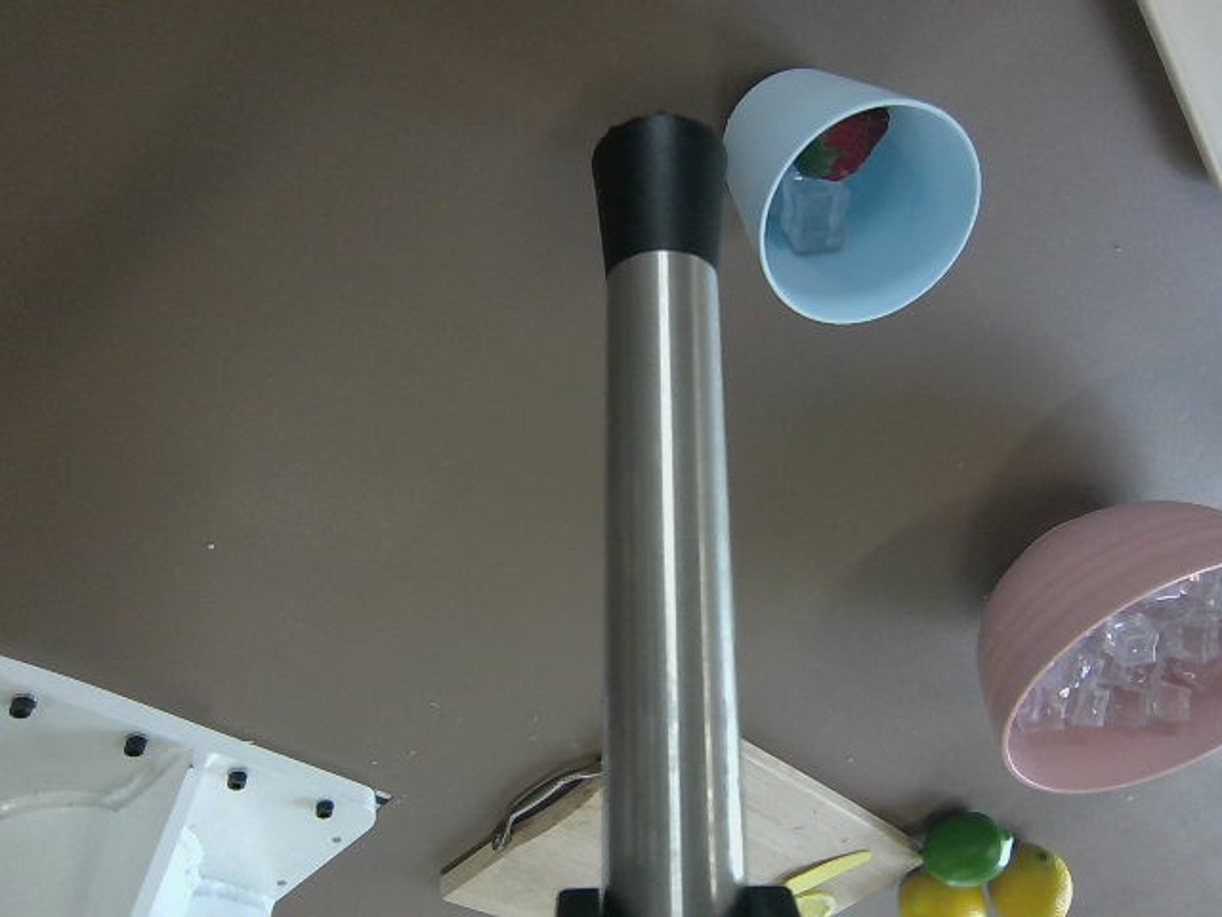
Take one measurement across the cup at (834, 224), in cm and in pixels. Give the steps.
Physical size ~ 7.6 cm
Edges: (806, 314), (877, 88)
Size in the image = sqrt((877 - 806)**2 + (314 - 88)**2) = 237 px
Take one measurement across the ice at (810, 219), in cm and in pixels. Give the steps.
Physical size ~ 2.8 cm
Edges: (805, 252), (817, 180)
Size in the image = sqrt((817 - 805)**2 + (252 - 180)**2) = 73 px
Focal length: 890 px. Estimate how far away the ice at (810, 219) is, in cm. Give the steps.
Depth = focal length * physical size / size in the image = 890 * 2.8 / 73 = 34.1 cm
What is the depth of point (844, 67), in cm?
34.5
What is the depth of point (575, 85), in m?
0.330
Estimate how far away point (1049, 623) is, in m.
0.458
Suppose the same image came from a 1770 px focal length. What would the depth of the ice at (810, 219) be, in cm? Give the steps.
Depth = focal length * physical size / size in the image = 1770 * 2.8 / 73 = 67.9 cm
